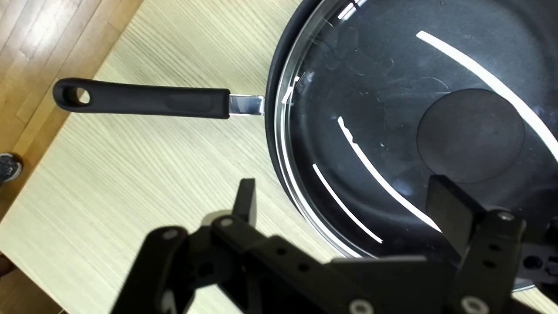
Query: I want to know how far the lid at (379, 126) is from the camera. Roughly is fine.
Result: Estimated at 13 inches.
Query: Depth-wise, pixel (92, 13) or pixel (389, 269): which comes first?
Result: Pixel (389, 269), I think.
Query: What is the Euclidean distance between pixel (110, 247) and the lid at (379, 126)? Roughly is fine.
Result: About 15 inches, straight-line.
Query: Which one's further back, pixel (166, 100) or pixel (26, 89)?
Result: Pixel (26, 89), I'd say.
